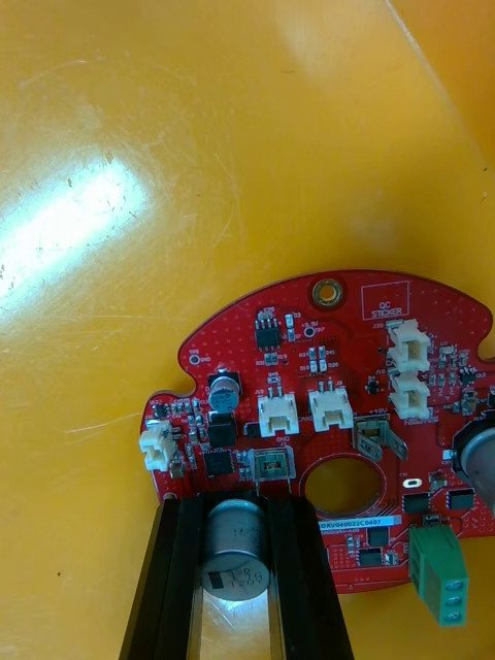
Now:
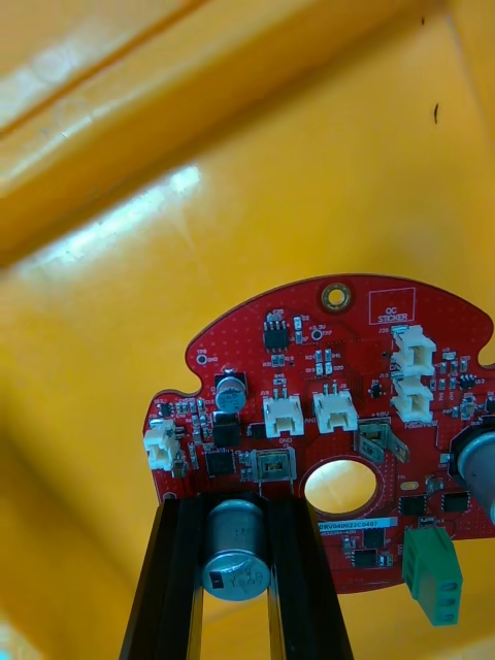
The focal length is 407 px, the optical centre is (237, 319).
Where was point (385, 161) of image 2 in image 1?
out of view
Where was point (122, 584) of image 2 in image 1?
out of view
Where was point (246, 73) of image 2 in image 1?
out of view
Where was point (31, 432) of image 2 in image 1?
out of view
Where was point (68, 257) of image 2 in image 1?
out of view
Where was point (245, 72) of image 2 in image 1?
out of view
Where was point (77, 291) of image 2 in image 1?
out of view
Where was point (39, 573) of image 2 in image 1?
out of view
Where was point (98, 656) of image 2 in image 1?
out of view
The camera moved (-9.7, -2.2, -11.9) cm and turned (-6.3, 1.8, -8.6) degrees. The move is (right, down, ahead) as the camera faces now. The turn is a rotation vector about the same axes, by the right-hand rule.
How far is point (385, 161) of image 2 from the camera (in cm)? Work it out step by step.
In image 1: out of view, so can't triangulate
Estimated depth ≈ 19.1 cm
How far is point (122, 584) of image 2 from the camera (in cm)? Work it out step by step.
In image 1: out of view, so can't triangulate
Estimated depth ≈ 26.6 cm
